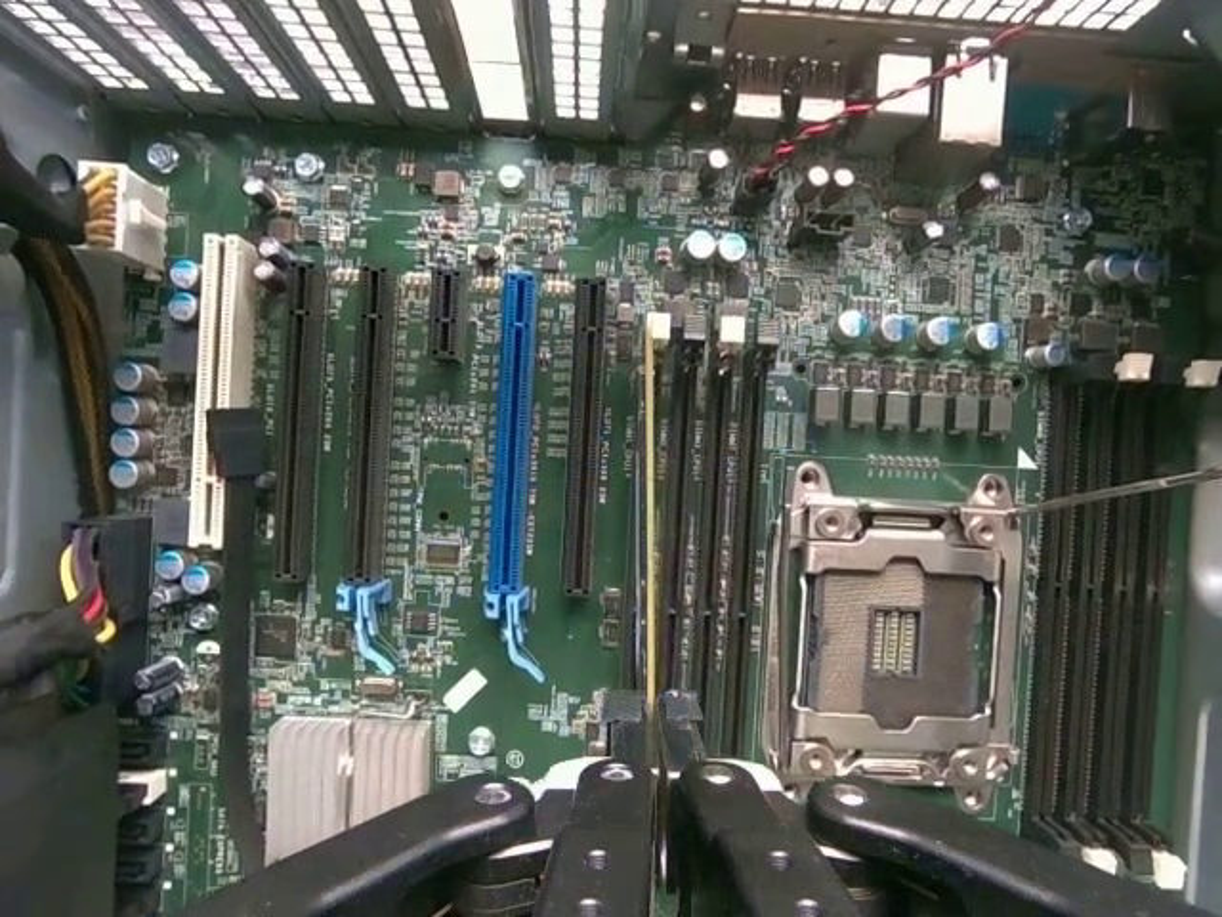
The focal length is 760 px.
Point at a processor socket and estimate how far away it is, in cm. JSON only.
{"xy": [892, 597], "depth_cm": 22.2}
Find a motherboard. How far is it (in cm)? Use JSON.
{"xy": [621, 419], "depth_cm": 22.1}
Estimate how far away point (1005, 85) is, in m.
0.21
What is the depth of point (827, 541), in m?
0.22
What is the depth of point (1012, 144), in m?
0.22
